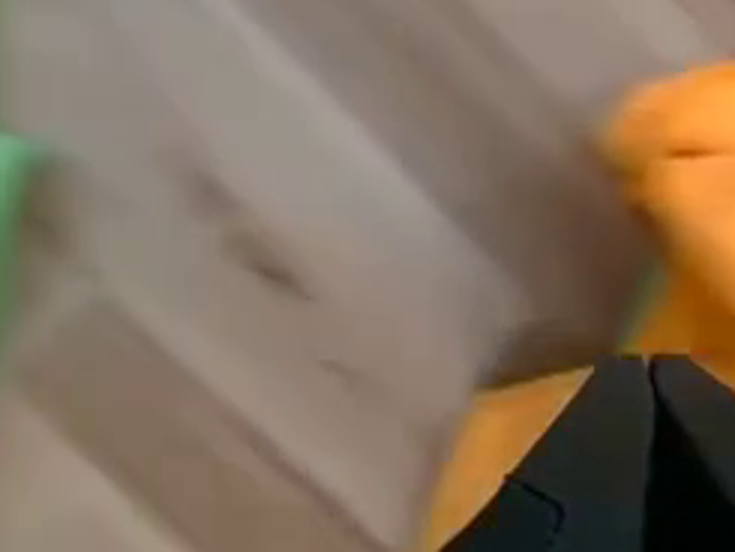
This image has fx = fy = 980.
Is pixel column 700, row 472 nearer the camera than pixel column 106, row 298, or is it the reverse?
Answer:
pixel column 700, row 472
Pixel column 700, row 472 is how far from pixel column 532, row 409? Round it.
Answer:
9 inches
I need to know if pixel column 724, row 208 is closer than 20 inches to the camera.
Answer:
yes
